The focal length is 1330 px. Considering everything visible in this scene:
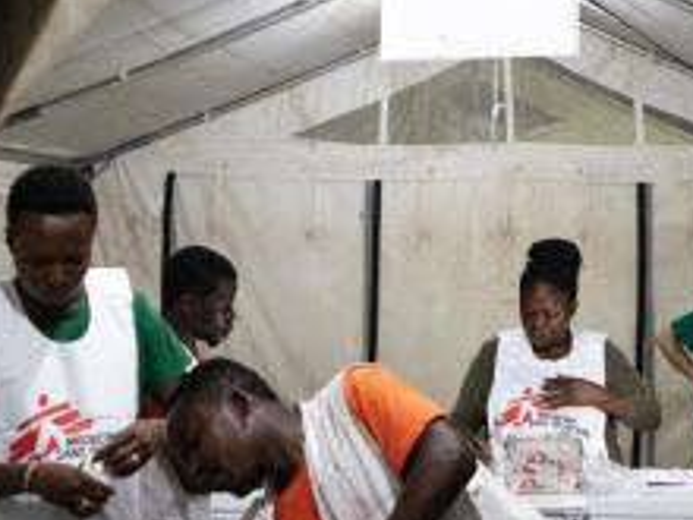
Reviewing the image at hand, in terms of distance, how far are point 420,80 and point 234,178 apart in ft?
3.57

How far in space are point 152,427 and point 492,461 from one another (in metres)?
1.37

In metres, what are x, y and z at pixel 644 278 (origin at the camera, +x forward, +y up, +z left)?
(6.83, -0.10, -1.56)

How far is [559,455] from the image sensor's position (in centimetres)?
346

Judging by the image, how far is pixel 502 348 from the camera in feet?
13.7

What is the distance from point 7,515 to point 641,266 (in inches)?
184

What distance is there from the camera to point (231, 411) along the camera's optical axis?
2281mm

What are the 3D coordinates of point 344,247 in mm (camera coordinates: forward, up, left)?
(7045, 62, -13)

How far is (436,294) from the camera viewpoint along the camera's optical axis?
22.9 feet

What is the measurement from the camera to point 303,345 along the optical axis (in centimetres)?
709

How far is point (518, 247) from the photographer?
22.7ft

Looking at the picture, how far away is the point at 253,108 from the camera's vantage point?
23.3ft

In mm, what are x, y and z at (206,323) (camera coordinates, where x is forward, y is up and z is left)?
(3492, -164, 345)

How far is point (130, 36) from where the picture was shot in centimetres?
427

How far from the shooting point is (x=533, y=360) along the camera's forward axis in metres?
4.14
